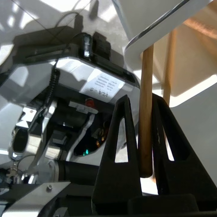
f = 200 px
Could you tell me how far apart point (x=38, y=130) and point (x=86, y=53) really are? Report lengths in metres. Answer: 0.342 m
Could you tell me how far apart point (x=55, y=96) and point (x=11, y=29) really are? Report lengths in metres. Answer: 0.313 m
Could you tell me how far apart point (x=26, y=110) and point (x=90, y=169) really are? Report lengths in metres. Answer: 0.287 m
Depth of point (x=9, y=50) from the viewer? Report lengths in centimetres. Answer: Close to 75.5 cm.
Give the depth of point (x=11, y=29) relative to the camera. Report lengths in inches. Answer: Depth: 27.8 in.
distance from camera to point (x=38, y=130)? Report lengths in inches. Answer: About 27.9 in.
